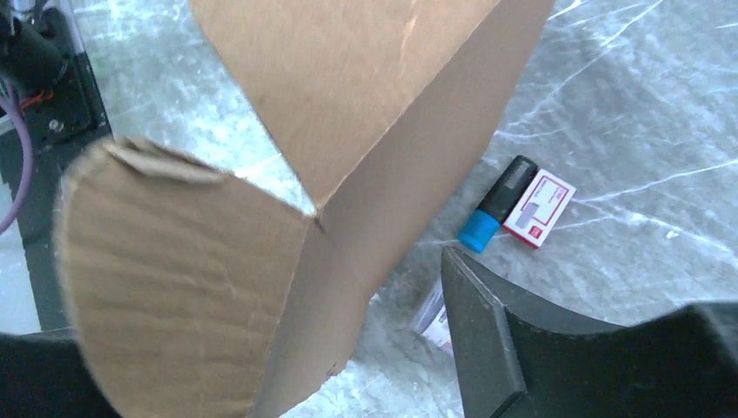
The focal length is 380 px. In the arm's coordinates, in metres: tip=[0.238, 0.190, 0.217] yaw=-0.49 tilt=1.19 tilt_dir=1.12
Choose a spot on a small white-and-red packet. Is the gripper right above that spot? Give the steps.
Small white-and-red packet: at (541, 209)
Going straight down, the gripper lands at: (389, 299)
Gap right in the image ≈ 0.142 m
Gap up in the image ≈ 0.079 m
Image right, in the arm's axes = (cos(yaw), sin(yaw)) = (cos(-0.49), sin(-0.49)) = (0.882, -0.471)
Image up, in the arm's axes = (-sin(yaw), cos(yaw)) = (0.471, 0.882)
Move = gap right × image right + gap up × image up = 0.142 × (0.882, -0.471) + 0.079 × (0.471, 0.882) = (0.162, 0.003) m
Goal = tip + move = (0.238, 0.190) + (0.162, 0.003) = (0.400, 0.193) m
Length of the move = √(0.162² + 0.003²) = 0.162 m
Lined up (within 0.02 m)? 0.162 ≥ 0.02, so no
